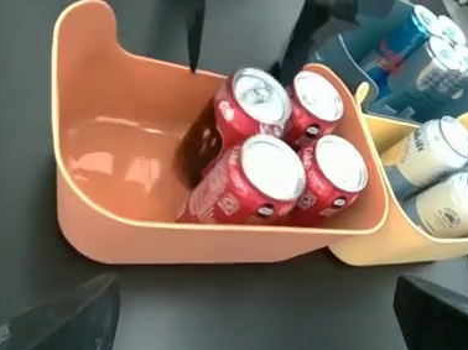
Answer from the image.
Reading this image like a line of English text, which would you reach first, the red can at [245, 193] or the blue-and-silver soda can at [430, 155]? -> The red can.
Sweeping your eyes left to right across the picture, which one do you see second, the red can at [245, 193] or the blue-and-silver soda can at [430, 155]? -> The blue-and-silver soda can.
